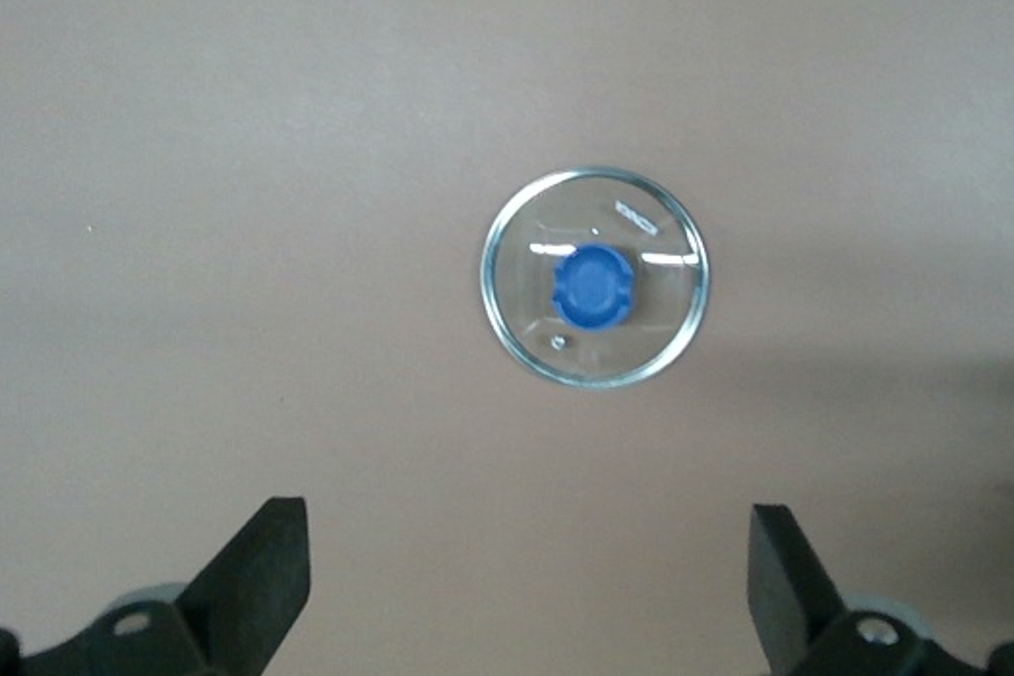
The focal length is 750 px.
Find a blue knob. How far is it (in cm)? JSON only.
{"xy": [595, 279], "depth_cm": 51.9}
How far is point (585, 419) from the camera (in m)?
0.59
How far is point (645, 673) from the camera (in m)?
0.62
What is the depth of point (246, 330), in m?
0.60
